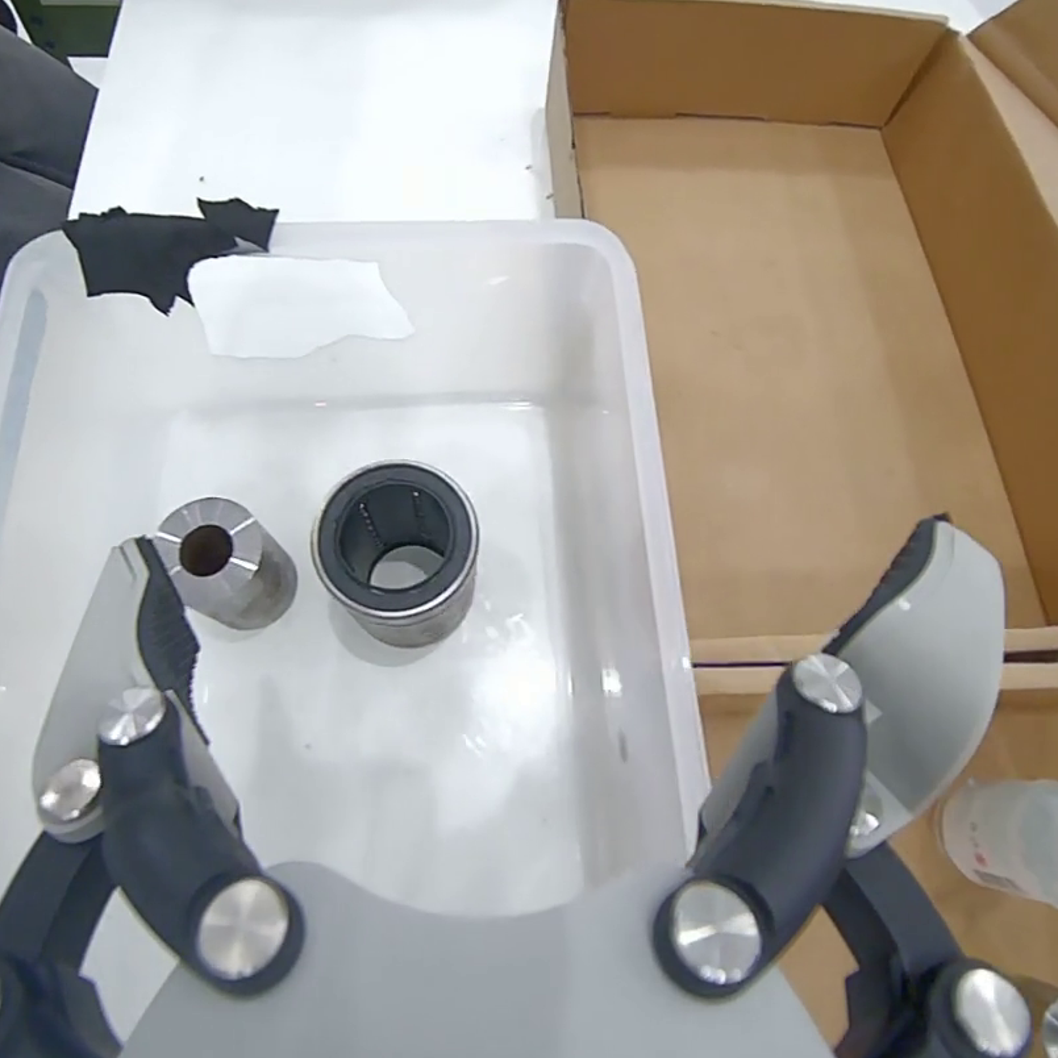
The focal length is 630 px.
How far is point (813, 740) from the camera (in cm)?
7.8
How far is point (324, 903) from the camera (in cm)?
6.0
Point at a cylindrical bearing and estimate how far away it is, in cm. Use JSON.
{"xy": [391, 511], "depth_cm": 22.0}
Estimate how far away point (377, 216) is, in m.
0.327
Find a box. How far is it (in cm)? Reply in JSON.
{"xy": [934, 270], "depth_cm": 32.4}
